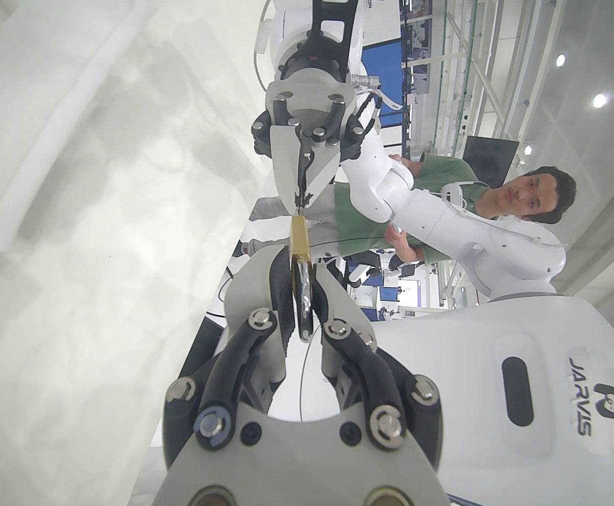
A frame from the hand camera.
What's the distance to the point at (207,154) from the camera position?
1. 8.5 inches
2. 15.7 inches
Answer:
2
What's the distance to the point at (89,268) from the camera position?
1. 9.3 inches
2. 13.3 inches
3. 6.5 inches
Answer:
1
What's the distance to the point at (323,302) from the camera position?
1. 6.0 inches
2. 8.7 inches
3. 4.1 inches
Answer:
3
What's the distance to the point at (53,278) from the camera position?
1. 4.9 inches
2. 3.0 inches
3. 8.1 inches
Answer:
3
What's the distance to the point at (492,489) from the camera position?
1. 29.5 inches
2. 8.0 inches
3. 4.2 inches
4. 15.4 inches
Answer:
2
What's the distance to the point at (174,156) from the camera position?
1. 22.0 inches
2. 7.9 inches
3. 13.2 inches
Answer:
3
